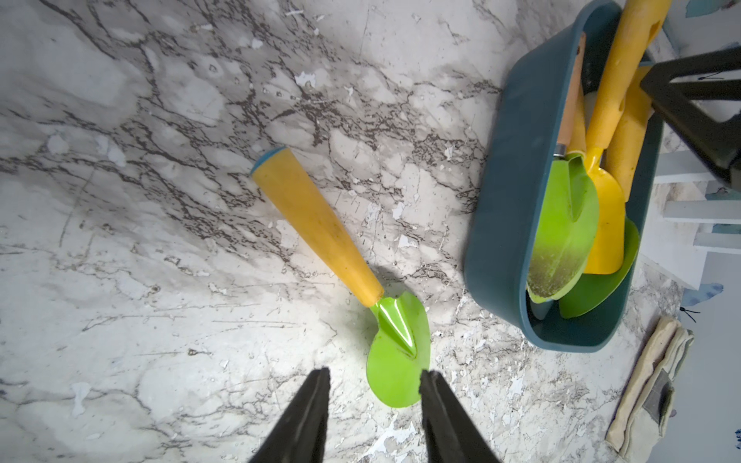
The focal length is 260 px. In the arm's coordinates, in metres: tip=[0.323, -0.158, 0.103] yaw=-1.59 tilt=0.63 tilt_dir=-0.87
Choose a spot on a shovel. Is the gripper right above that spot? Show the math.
Shovel: pixel (316, 224)
Where the gripper would land: (308, 308)
Offset right in the picture ≈ -0.002 m
Offset up in the picture ≈ 0.054 m
Picture right, in the arm's axes = (cos(yaw), sin(yaw)) = (cos(-1.59), sin(-1.59)) = (-0.019, -1.000)
Picture up, in the arm's axes = (-sin(yaw), cos(yaw)) = (1.000, -0.019)
Move = offset right × picture right + offset up × picture up = -0.002 × (-0.019, -1.000) + 0.054 × (1.000, -0.019) = (0.054, 0.001) m
Target = tip + move = (0.323, -0.158) + (0.054, 0.001) = (0.377, -0.157) m
Length of the move = √(0.054² + 0.001²) = 0.054 m
Lined up (within 0.02 m)? 0.054 ≥ 0.02, so no
